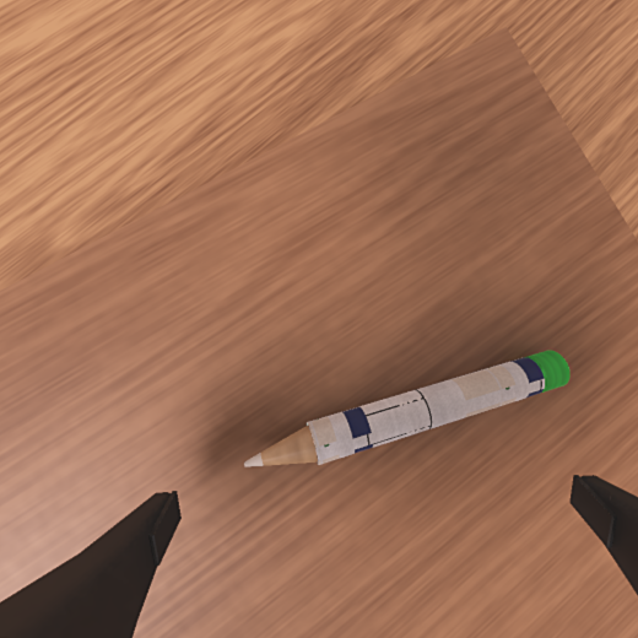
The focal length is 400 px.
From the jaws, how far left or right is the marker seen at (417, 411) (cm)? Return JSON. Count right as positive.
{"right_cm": 1.5}
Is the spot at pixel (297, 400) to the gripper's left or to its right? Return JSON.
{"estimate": "left"}
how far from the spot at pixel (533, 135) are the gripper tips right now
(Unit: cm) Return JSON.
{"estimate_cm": 14.2}
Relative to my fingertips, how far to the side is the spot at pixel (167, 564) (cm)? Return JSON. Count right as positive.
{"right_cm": -5.9}
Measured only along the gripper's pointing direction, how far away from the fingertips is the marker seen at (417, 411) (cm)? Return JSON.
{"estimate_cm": 2.1}
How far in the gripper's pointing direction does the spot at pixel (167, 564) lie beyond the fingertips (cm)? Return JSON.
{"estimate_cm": 0.6}
